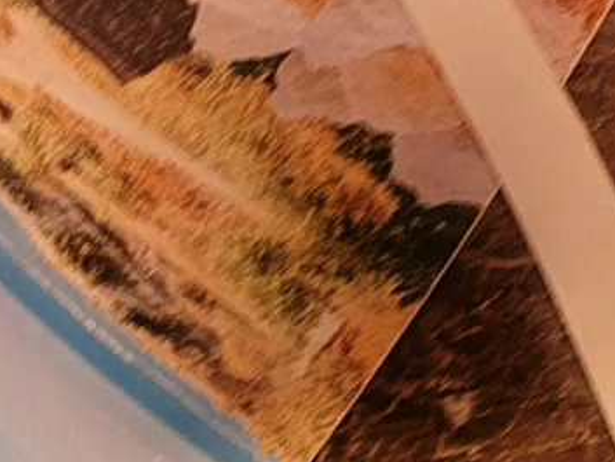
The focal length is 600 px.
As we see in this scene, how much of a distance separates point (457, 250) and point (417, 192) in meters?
0.016

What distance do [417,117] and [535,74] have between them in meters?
0.031

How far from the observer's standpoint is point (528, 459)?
0.129 m

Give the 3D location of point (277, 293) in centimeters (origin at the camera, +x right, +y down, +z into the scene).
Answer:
(-0.7, 1.5, 13.9)

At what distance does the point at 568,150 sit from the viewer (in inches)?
5.10

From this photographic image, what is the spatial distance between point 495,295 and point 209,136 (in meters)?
0.077

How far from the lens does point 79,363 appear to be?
146 millimetres

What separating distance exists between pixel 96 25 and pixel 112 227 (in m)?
0.055

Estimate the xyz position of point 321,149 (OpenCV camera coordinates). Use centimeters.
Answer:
(0.3, -1.9, 13.9)

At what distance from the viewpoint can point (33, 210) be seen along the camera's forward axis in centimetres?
14.9

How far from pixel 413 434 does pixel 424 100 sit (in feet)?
0.258

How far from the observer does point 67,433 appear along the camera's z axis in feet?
0.479

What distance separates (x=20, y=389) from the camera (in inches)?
5.85

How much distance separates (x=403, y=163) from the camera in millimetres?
136

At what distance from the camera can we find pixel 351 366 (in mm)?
135

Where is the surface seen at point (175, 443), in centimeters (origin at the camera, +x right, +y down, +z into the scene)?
(-3.4, 5.3, 14.1)

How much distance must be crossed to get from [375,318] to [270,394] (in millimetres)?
31

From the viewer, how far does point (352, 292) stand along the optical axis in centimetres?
13.6
